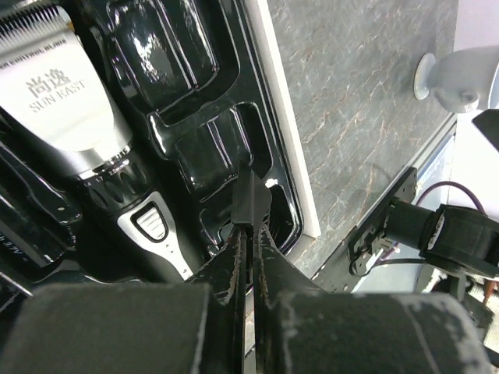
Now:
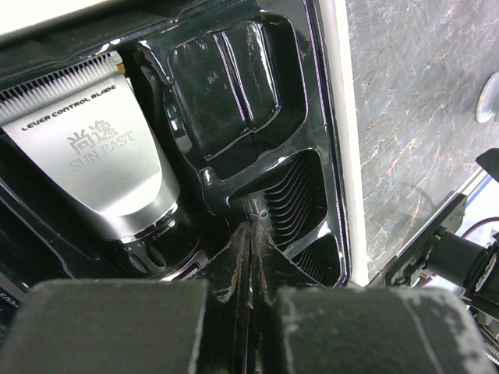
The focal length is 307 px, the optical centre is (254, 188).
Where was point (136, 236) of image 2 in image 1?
[94, 171]
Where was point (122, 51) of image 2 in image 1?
[69, 10]
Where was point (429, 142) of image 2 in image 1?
[373, 116]
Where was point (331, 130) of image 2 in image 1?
[263, 85]
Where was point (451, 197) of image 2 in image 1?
[402, 170]
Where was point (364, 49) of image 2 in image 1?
[299, 28]
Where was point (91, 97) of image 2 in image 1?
[45, 49]
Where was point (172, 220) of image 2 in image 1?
[126, 159]
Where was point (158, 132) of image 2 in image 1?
[109, 85]
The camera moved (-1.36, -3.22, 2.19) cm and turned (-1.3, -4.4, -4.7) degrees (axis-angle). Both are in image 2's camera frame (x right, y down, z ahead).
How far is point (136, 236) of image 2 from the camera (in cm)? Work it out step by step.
Match in image 1: (94, 171)
Lens distortion: small
With the camera's turn undone = (94, 171) rotated by (1.3, 4.4, 4.7) degrees = (125, 153)
Disparity in y = 153 - 236 = -83 px
Pixels from centre = 153 - 188 = -35 px
Depth = (focal length · move down - pixels from centre · move ahead) / disparity = (307 · (-3.22) - (-35) · 2.19) / (-83) = (-988.54 - (-76.65)) / (-83) = -911.89 / (-83) = 11.0 cm
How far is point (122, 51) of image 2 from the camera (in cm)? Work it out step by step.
Match in image 1: (69, 10)
Lens distortion: small
With the camera's turn undone = (69, 10) rotated by (1.3, 4.4, 4.7) degrees = (112, -5)
Disparity in y = -5 - 51 = -56 px
Pixels from centre = -5 - 188 = -193 px
Depth = (focal length · move down - pixels from centre · move ahead) / disparity = (307 · (-3.22) - (-193) · 2.19) / (-56) = (-988.54 - (-422.67)) / (-56) = -565.87 / (-56) = 10.1 cm
